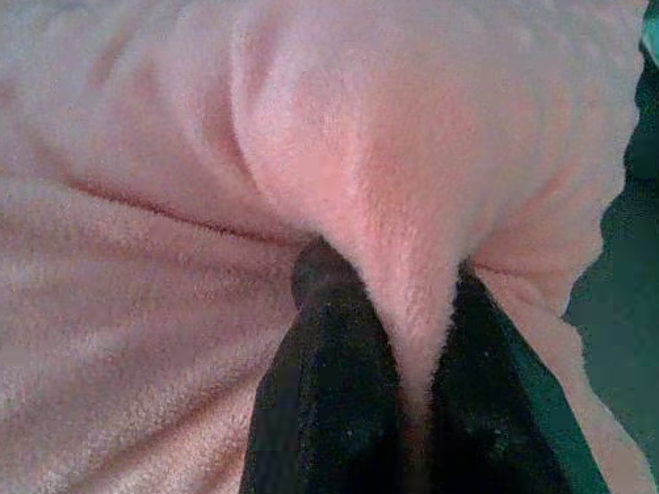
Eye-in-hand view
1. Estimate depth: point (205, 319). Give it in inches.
4.0 in.
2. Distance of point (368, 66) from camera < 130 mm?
Yes.
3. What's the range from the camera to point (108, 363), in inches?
3.7 in.
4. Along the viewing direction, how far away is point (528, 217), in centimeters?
10.7 cm.
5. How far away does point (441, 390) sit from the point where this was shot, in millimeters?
64 mm.
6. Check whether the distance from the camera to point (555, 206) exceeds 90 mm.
Yes.
